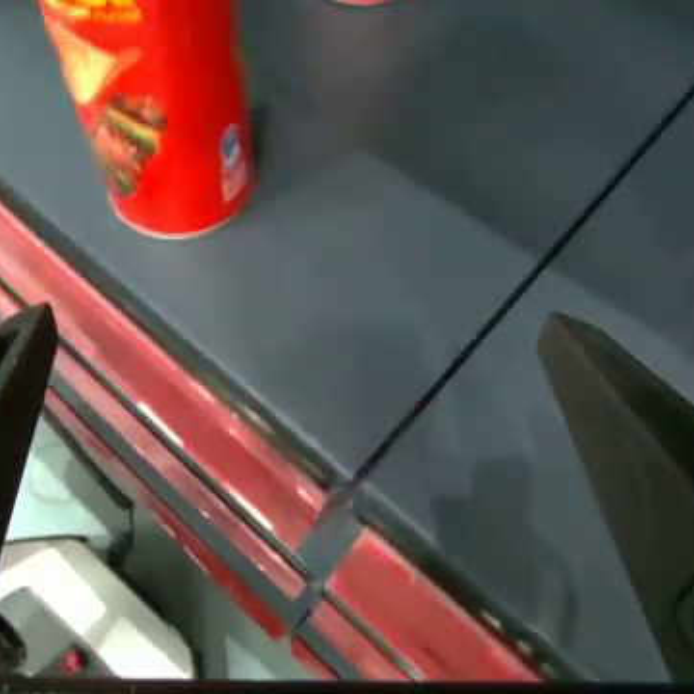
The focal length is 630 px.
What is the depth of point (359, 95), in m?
0.32
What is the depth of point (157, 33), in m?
0.18
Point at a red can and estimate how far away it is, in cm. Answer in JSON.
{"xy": [151, 60], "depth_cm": 19.3}
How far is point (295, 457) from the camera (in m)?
0.24
